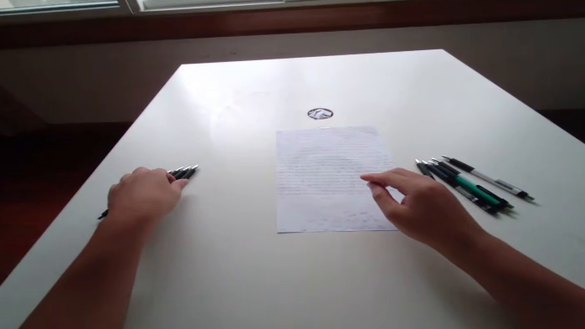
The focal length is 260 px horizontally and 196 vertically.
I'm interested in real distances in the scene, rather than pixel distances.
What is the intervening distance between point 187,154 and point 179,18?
1124 millimetres

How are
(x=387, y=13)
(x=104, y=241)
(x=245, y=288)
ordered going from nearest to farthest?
(x=104, y=241) → (x=245, y=288) → (x=387, y=13)

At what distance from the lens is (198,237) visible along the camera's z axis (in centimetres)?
36.5

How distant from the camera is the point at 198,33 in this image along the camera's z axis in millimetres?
1265

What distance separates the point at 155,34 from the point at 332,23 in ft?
2.867

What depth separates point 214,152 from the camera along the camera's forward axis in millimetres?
516

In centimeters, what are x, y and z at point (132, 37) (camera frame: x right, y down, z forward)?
(-81.1, -85.1, 124.5)

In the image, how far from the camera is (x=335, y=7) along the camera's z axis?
3.801 ft

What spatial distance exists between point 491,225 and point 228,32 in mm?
1461

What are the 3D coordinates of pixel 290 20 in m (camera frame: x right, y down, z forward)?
(-0.011, -0.900, 1.217)

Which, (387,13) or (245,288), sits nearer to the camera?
(245,288)

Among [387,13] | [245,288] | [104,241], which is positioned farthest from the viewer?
[387,13]

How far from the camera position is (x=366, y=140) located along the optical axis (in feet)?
1.747

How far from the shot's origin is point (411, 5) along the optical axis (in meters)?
1.148

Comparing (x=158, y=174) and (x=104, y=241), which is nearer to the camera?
(x=104, y=241)

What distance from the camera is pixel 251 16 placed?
118.0 cm

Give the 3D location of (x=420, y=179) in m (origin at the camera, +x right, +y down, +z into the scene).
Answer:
(0.144, 0.023, 0.308)

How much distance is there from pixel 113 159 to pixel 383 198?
0.524 metres

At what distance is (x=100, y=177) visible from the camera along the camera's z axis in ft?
1.582

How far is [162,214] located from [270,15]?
1317 mm

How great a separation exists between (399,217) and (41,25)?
1841 millimetres

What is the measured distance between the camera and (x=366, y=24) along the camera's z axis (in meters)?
1.270
